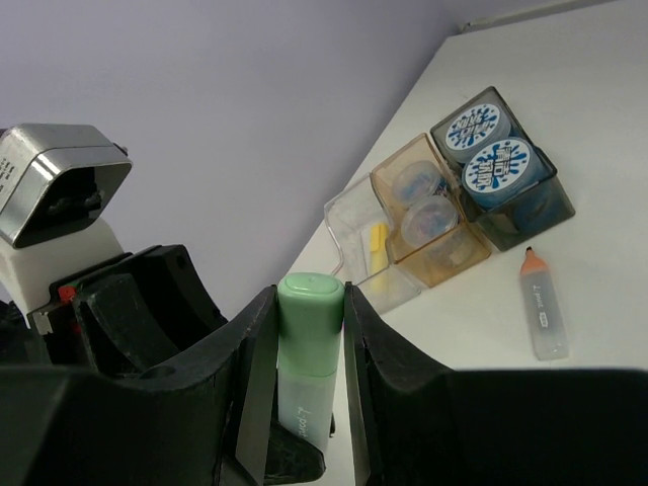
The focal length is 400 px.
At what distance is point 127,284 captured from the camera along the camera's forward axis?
0.532ft

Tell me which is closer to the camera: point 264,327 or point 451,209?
point 264,327

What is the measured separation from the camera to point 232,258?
62.3 centimetres

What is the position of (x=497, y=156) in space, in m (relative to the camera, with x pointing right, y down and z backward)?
(0.153, -0.080, -0.355)

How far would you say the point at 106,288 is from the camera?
6.02 inches

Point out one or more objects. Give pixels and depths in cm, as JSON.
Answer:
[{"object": "orange-tipped translucent pen", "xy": [540, 304], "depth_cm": 32.4}]

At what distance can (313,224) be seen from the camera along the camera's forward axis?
0.676 metres

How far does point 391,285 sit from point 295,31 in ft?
1.302

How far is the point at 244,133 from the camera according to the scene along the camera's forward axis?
576mm

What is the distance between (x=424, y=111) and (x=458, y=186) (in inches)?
9.33

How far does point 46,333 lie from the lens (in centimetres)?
15.1

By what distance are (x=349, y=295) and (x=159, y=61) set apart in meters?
0.492

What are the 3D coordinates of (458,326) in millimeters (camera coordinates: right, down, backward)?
(126, 77, -381)

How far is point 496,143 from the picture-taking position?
36.4cm

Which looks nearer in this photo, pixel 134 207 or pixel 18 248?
pixel 18 248

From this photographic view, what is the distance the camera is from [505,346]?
0.339 m

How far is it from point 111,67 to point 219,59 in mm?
132

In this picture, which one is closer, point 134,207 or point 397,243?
point 397,243
